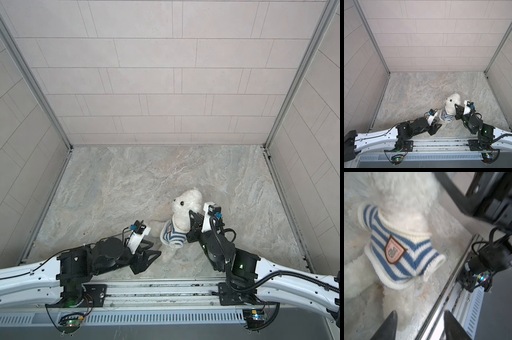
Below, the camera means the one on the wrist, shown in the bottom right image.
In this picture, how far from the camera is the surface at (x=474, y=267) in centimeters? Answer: around 37 centimetres
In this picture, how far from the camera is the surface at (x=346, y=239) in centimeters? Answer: around 24 centimetres
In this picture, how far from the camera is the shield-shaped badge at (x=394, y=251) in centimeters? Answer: around 13 centimetres
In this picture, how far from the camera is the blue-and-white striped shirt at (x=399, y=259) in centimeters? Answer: around 13 centimetres
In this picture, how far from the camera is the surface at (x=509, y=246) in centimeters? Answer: around 30 centimetres
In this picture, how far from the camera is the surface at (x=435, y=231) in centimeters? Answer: around 45 centimetres
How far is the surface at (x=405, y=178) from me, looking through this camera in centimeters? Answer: around 11 centimetres
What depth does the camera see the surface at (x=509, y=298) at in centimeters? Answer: around 45 centimetres
